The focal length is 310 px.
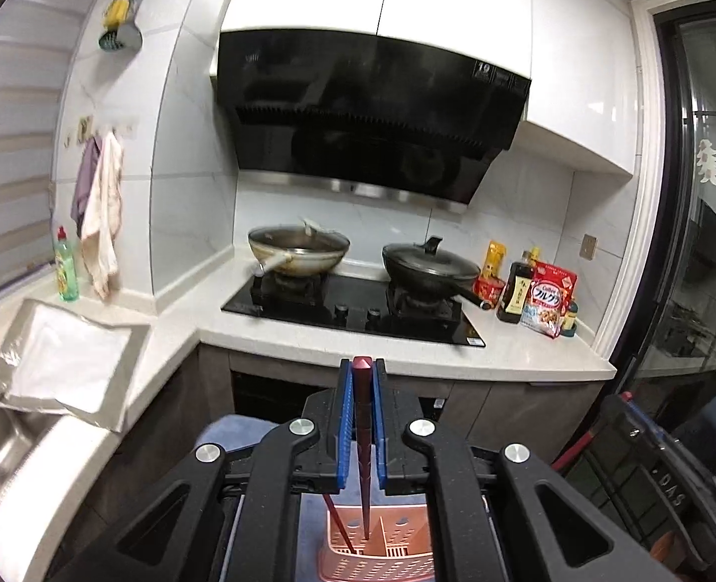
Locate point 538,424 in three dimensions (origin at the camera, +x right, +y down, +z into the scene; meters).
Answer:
(0.616, 0.460, 0.848)

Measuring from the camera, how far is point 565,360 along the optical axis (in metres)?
0.81

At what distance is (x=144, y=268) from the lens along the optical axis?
650mm

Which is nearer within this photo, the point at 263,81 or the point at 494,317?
the point at 263,81

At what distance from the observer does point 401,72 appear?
659mm

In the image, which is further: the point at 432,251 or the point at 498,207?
the point at 498,207

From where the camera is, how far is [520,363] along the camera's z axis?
77.3cm

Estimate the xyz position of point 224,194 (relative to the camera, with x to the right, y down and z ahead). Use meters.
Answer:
(-0.503, -0.362, 1.040)

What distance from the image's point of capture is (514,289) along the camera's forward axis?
3.236 ft

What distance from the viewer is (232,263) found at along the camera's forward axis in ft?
3.76

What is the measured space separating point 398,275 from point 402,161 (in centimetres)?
40.8

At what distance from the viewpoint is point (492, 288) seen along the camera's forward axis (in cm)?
109.9

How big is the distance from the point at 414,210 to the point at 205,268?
0.82m

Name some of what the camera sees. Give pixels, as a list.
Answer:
- pink utensil basket (379,560)

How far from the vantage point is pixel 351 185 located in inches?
42.70

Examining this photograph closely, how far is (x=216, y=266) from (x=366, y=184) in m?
0.64

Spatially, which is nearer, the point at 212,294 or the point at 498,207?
the point at 212,294

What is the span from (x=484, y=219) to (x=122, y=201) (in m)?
1.28
